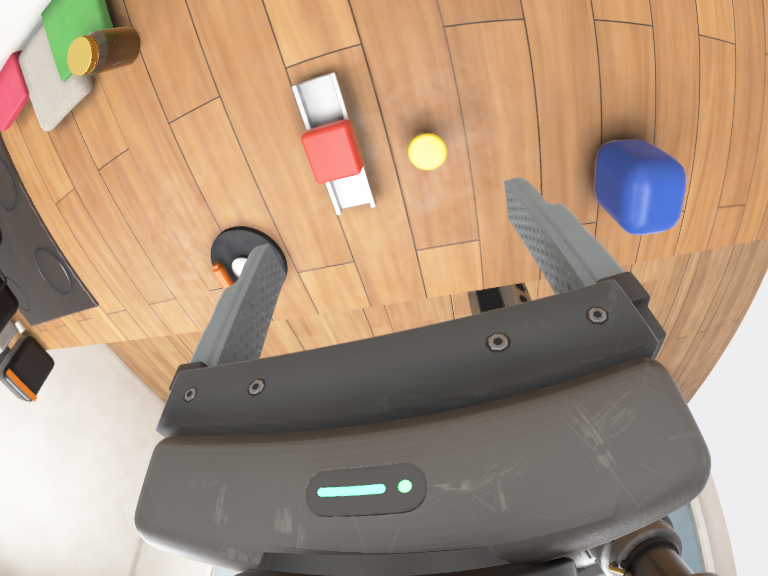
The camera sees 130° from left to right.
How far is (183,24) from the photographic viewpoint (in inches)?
13.82

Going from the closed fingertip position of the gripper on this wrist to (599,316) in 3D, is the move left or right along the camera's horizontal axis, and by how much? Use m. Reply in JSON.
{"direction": "right", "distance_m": 0.039}

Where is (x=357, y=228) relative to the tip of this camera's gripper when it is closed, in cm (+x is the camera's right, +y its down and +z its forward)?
(-4.9, -7.9, 44.4)

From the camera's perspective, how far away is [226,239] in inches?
23.76

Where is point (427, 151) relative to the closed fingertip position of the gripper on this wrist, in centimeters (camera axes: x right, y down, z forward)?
(5.8, -16.0, 28.4)

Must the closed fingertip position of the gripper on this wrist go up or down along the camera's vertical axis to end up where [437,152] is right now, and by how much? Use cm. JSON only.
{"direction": "up", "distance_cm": 15.9}

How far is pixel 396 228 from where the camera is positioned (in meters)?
0.591

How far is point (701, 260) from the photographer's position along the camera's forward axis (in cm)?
158.3

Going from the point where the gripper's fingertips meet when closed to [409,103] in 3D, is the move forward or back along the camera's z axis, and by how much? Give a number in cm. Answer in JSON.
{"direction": "forward", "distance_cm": 29.8}

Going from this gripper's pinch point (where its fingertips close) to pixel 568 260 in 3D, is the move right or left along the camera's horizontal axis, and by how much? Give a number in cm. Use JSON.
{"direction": "right", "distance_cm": 5.2}

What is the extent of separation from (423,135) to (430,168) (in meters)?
0.049

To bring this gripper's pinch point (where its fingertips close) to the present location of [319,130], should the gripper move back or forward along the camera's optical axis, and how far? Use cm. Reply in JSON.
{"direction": "forward", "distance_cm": 26.5}

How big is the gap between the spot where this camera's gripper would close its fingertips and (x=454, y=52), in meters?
0.405

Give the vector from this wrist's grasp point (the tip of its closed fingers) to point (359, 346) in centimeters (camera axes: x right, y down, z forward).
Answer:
(-0.6, 3.9, -8.2)

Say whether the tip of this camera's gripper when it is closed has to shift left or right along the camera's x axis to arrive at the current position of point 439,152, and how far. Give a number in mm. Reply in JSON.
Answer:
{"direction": "right", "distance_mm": 75}

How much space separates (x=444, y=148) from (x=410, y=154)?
0.156ft

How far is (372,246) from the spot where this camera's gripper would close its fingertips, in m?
0.471

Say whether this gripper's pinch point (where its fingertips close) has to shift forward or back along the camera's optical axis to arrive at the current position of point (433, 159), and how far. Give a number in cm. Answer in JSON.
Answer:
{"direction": "forward", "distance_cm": 29.1}

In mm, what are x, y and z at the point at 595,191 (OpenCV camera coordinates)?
(359, -164, 479)

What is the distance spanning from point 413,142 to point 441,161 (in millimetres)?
48
